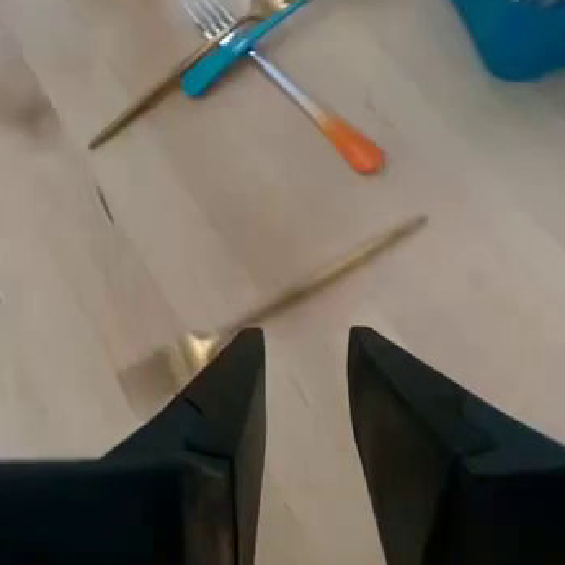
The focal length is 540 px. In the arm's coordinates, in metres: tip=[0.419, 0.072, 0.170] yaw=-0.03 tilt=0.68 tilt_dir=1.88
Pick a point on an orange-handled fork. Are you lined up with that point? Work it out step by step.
Orange-handled fork: at (364, 155)
Where the gripper would land if it went straight down: (365, 397)
Error right in the image ≈ 0.007 m
Error up in the image ≈ 0.133 m
Image right, in the arm's axes = (cos(yaw), sin(yaw)) = (cos(-0.03), sin(-0.03)) = (1.000, -0.030)
Image up, in the arm's axes = (-sin(yaw), cos(yaw)) = (0.030, 1.000)
Move = error right × image right + error up × image up = 0.007 × (1.000, -0.030) + 0.133 × (0.030, 1.000) = (0.011, 0.133) m
New position = tip + move = (0.419, 0.072) + (0.011, 0.133) = (0.430, 0.205) m
Distance to move = √(0.011² + 0.133²) = 0.133 m
Lined up (within 0.02 m)? 0.133 ≥ 0.02, so no
